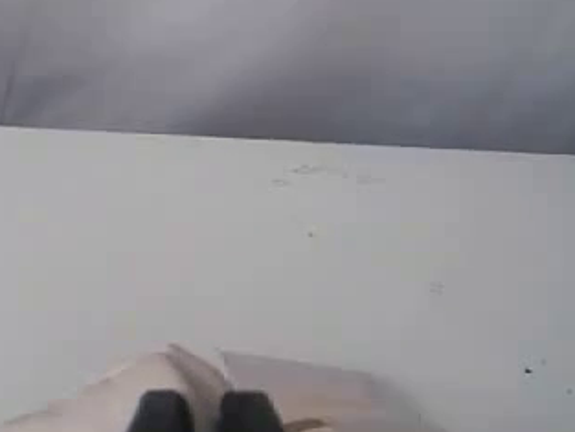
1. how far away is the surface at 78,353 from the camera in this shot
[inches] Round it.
Around 18 inches
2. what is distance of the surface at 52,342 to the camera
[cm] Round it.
Around 45 centimetres
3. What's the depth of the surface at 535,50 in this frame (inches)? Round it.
Around 28 inches
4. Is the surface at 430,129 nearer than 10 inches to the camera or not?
No
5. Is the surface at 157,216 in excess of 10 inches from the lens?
Yes
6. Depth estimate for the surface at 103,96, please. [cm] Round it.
Around 61 centimetres
